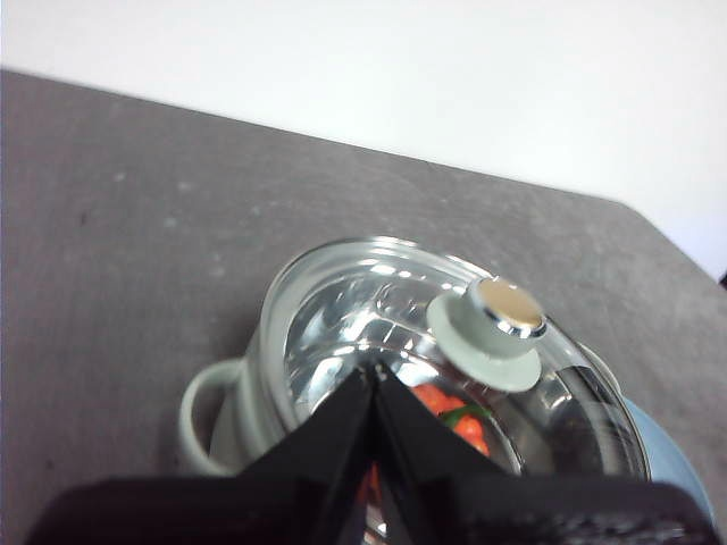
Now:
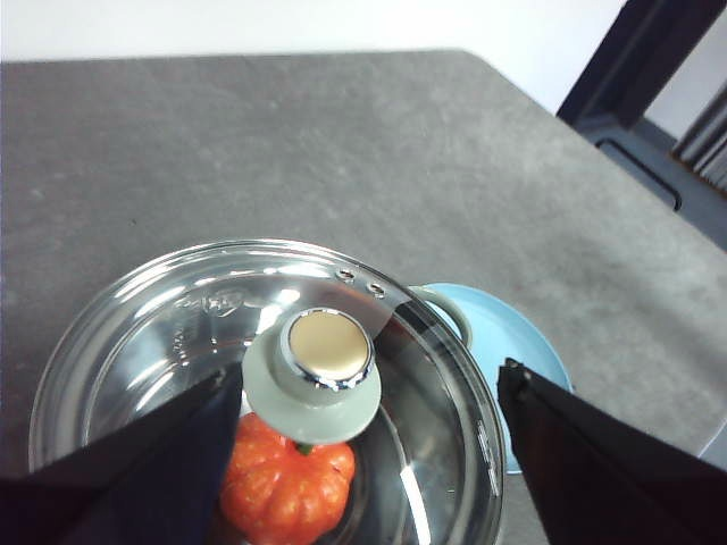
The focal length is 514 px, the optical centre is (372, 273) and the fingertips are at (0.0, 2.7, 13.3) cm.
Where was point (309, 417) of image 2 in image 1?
[479, 361]
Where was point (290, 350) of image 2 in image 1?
[478, 295]
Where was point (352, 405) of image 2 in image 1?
[513, 366]
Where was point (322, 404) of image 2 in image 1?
[491, 355]
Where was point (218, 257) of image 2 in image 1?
[399, 257]
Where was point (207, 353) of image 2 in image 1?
[374, 348]
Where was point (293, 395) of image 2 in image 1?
[471, 341]
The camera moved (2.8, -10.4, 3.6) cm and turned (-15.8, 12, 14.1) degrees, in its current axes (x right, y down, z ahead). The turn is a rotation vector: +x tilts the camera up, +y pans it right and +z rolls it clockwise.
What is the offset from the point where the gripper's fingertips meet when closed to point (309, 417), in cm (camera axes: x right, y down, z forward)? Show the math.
Match in image 1: (479, 361)
Lens distortion: small
With the camera's turn undone = (479, 361) rotated by (15.8, -12, -14.1) degrees = (370, 204)
Shift in y = 204 - 417 = -213 px
Pixels from centre = 204 - 273 = -69 px
Depth = (focal length × move down - pixels from centre × move ahead) / shift = (514 × (-10.4) - (-69) × 3.6) / (-213) = (-5345.6 - (-248.4)) / (-213) = -5097.2 / (-213) = 23.9 cm
Right of the camera = (x - centre x) × depth / focal length = (309 - 372) × 23.9 / 514 = -2.9 cm
Down from the camera = (y - centre y) × depth / focal length = (417 - 273) × 23.9 / 514 = 6.7 cm
From the fingertips = (right, down, depth) - fingertips = (-2.9, 6.7, 23.9) - (0.0, 2.7, 13.3) = (-2.9, 4.0, 10.6) cm
Between the fingers? no
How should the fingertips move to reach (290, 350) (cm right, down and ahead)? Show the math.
Match in image 1: (478, 295)
Lens distortion: small
With the camera's turn undone = (478, 295) rotated by (15.8, -12, -14.1) degrees = (355, 139)
Shift in y = 139 - 350 = -211 px
Pixels from centre = 139 - 273 = -134 px
Depth = (focal length × move down - pixels from centre × move ahead) / shift = (514 × (-10.4) - (-134) × 3.6) / (-211) = (-5345.6 - (-482.4)) / (-211) = -4863.2 / (-211) = 23.0 cm
Right of the camera = (x - centre x) × depth / focal length = (290 - 372) × 23.0 / 514 = -3.7 cm
Down from the camera = (y - centre y) × depth / focal length = (350 - 273) × 23.0 / 514 = 3.4 cm
From the fingertips = (right, down, depth) - fingertips = (-3.7, 3.4, 23.0) - (0.0, 2.7, 13.3) = (-3.7, 0.7, 9.7) cm
Between the fingers? no
